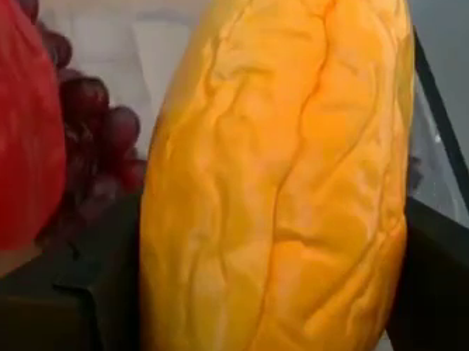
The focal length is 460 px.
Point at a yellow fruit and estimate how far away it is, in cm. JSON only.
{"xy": [274, 232], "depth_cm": 6.3}
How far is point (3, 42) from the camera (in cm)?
11.1
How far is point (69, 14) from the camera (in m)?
0.230
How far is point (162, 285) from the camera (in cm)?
7.0
